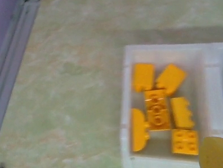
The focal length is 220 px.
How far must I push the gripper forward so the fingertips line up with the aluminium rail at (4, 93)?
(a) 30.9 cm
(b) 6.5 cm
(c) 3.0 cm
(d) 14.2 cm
a
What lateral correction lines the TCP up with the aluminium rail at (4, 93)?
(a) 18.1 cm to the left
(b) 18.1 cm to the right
a
